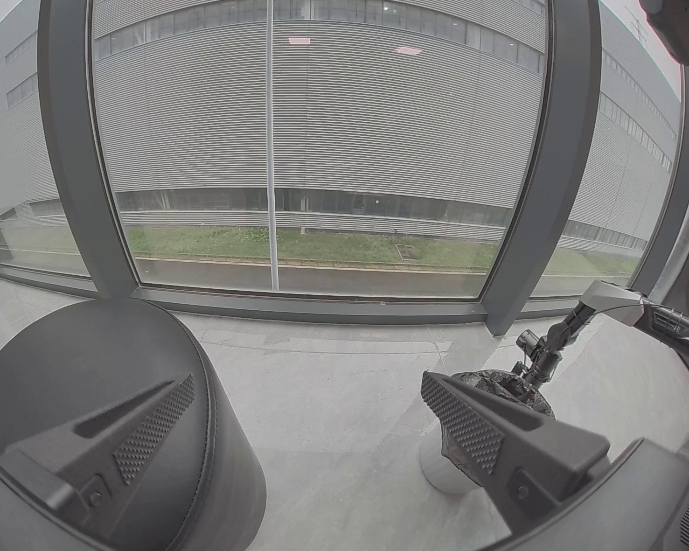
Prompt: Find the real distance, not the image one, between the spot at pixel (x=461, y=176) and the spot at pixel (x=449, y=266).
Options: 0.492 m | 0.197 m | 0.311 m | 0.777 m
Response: 0.311 m

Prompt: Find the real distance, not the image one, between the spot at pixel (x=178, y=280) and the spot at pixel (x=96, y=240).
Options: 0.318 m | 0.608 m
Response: 0.318 m

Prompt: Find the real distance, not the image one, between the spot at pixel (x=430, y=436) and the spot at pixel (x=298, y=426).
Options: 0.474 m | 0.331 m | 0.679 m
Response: 0.331 m

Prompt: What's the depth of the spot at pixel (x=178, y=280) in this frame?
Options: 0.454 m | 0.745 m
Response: 0.745 m

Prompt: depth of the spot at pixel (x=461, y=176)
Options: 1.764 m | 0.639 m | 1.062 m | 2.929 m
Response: 0.639 m

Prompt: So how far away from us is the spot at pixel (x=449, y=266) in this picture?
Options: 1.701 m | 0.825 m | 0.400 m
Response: 0.825 m

